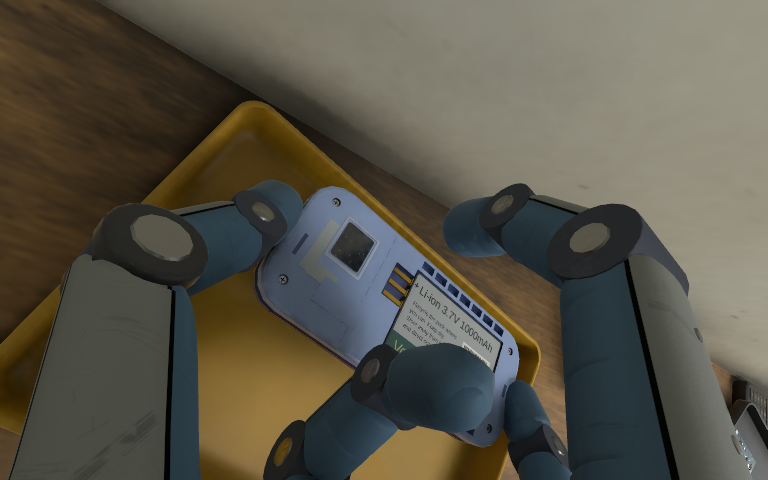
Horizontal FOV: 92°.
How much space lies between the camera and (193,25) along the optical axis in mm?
143

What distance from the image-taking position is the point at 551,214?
8.2 centimetres

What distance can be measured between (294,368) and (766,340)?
0.332 meters

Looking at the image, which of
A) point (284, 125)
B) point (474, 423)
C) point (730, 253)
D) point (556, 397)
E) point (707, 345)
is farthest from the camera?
point (707, 345)

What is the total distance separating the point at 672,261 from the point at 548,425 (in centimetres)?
10.6

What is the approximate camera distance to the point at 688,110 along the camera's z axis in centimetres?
11.2

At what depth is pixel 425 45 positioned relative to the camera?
0.119 metres

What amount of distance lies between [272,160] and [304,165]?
14 mm

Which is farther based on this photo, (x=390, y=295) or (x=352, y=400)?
(x=390, y=295)

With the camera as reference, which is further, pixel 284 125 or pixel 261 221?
pixel 284 125

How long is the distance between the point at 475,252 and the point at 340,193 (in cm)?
5.0

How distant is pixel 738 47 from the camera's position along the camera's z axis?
9.2 cm

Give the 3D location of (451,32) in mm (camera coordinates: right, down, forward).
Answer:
(20, -62, 112)

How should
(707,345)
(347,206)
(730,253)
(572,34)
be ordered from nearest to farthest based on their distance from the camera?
(572,34), (347,206), (730,253), (707,345)

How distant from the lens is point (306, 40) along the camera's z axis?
0.434 feet

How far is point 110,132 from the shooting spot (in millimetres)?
143

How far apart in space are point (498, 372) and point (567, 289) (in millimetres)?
100

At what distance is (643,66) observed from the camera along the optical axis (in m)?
0.104

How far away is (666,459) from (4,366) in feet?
0.528

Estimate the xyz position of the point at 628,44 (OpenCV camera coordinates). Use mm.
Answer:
(65, -52, 99)

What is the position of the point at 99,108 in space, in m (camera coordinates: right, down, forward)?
(-0.109, -0.050, 0.142)

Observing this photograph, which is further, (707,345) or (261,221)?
(707,345)

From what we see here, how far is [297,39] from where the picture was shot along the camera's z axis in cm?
13.3
